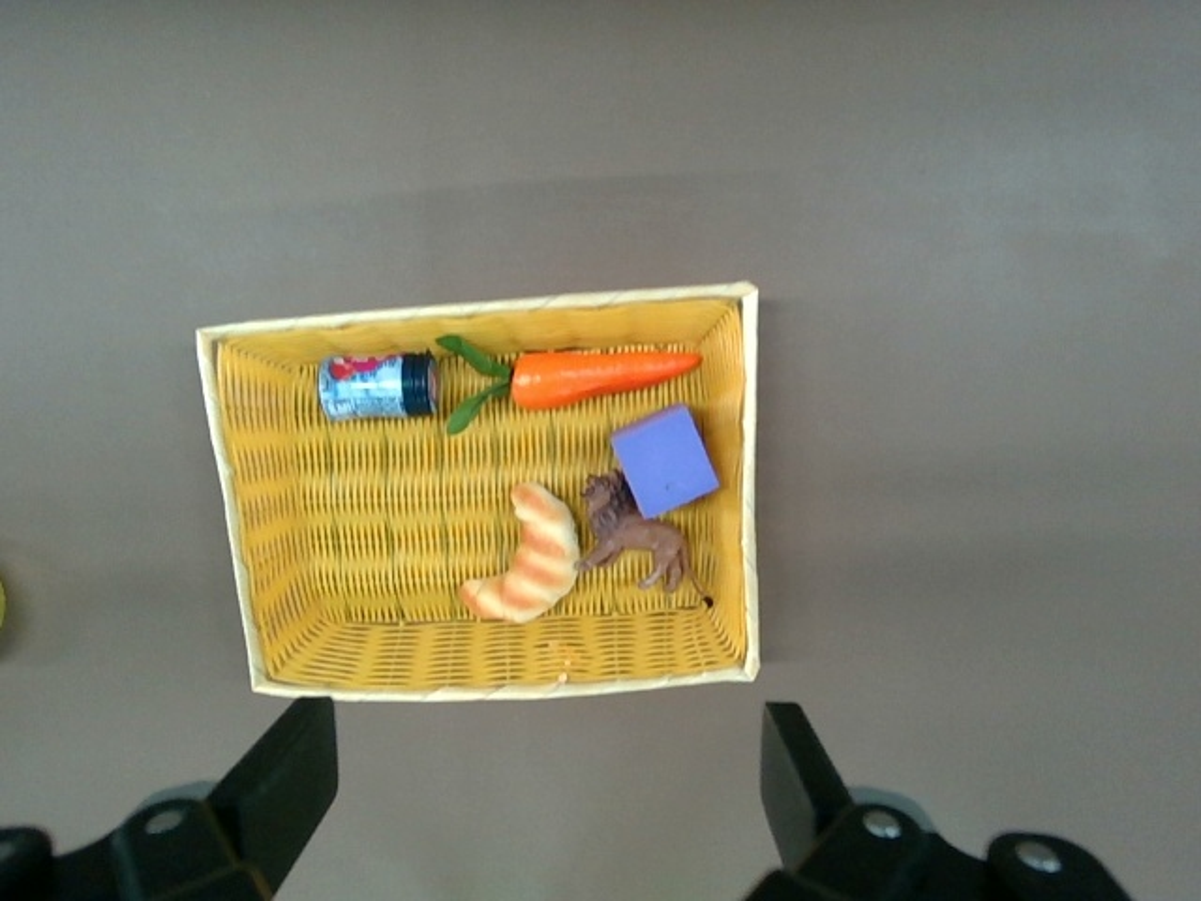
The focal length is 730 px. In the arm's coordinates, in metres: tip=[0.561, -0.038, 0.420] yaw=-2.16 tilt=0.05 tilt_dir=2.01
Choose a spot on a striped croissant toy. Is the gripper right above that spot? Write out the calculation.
Striped croissant toy: at (515, 595)
Going straight down, the gripper lands at: (598, 448)
Offset right in the image ≈ -0.065 m
Offset up in the image ≈ -0.111 m
Image right, in the arm's axes = (cos(yaw), sin(yaw)) = (cos(-2.16), sin(-2.16)) = (-0.556, -0.831)
Image up, in the arm's axes = (-sin(yaw), cos(yaw)) = (0.831, -0.556)
Move = offset right × image right + offset up × image up = -0.065 × (-0.556, -0.831) + (-0.111) × (0.831, -0.556) = (-0.056, 0.116) m
Goal = tip + move = (0.561, -0.038) + (-0.056, 0.116) = (0.505, 0.078) m
Length of the move = √((-0.056)² + 0.116²) = 0.129 m
Lined up (within 0.02 m)? 0.129 ≥ 0.02, so no
